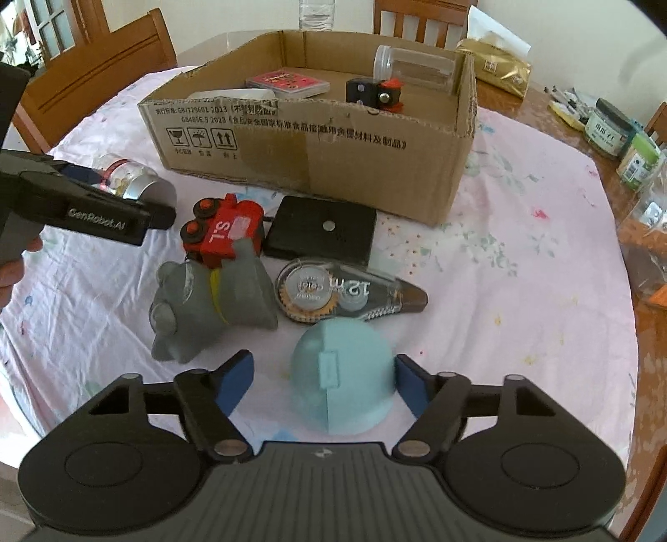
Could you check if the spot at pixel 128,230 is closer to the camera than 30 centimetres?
Yes.
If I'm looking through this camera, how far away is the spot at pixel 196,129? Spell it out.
Twenty centimetres.
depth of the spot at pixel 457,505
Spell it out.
Four centimetres.
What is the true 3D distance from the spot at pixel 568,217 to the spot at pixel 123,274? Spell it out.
Thirty-eight centimetres.
